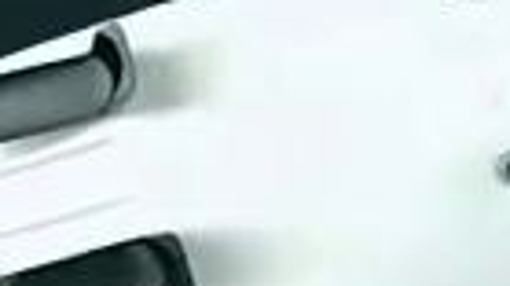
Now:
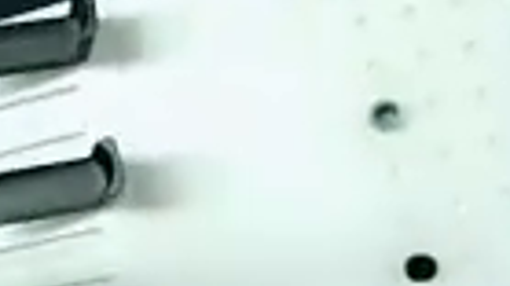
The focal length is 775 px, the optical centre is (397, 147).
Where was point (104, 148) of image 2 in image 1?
[156, 240]
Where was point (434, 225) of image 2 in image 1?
out of view
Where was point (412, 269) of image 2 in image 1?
out of view
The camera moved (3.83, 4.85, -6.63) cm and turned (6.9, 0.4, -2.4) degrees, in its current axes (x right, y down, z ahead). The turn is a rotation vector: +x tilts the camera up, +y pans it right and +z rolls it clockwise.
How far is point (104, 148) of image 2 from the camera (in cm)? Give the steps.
Same point in image 1: (156, 240)
Lens distortion: too large to triangulate
Depth by eye: about 26.4 cm
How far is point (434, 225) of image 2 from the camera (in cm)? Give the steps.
Same point in image 1: out of view, so can't triangulate
Depth by eye: about 29.9 cm
